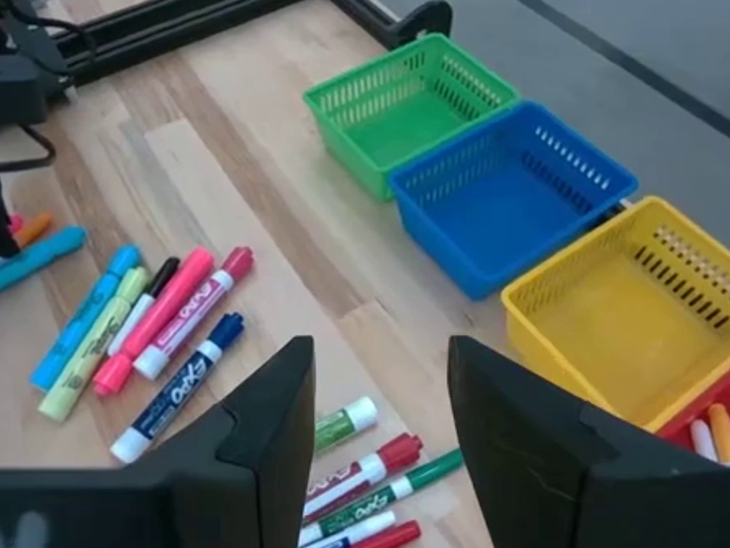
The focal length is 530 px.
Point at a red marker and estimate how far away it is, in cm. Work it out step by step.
Pixel: (195, 267)
Edges: (99, 393), (206, 252)
Apparent span = √((206 − 99)² + (393 − 252)²) = 177 px
True span ≈ 12.5 cm
Distance = focal length × true span ÷ apparent span = 530 × 12.5 ÷ 177 = 37.4 cm
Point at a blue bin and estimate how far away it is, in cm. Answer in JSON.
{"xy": [504, 193], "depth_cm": 45.2}
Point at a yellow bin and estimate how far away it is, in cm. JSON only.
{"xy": [644, 309], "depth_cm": 38.9}
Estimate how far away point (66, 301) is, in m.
0.41
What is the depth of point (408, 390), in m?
0.37
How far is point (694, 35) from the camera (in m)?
1.96
